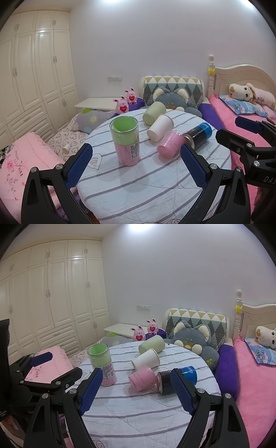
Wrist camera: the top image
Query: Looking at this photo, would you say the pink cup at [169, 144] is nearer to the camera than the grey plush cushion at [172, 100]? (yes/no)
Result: Yes
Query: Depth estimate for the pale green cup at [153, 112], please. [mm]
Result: 451 mm
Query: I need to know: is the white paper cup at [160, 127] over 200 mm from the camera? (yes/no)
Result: Yes
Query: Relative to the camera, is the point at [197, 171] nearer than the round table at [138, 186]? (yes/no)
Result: Yes
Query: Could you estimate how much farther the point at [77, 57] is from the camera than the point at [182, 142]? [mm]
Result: 1274 mm
